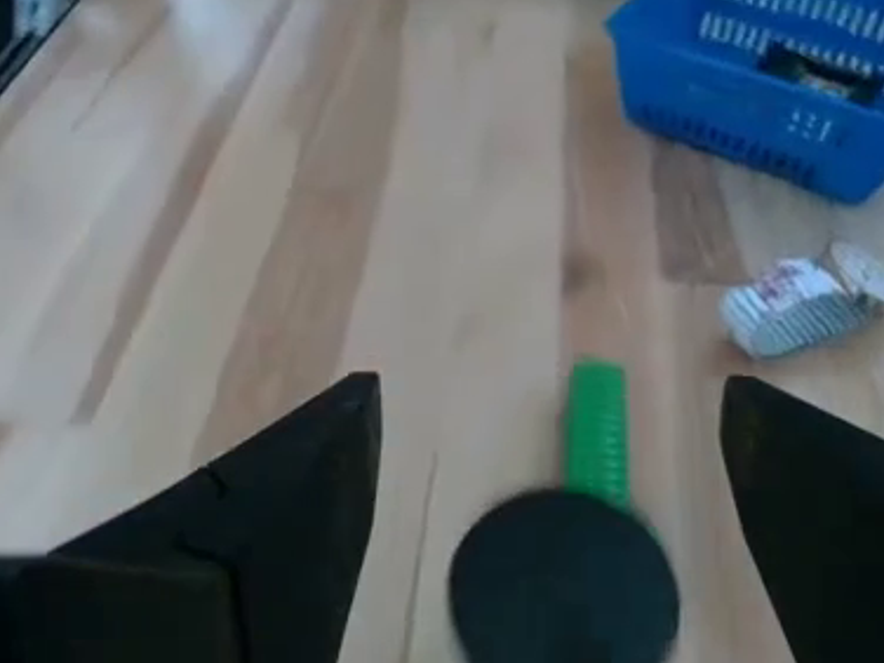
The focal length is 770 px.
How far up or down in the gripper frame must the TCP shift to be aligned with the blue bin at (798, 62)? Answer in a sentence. Go 1.9 cm up.
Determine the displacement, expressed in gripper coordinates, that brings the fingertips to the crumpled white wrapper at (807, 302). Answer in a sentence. The hand-frame displacement from the fingertips to the crumpled white wrapper at (807, 302) is 11.0 cm right, 5.2 cm down and 16.5 cm forward.
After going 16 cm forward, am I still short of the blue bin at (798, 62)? yes
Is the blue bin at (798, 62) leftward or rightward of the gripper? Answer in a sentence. It's right for the blue bin at (798, 62).
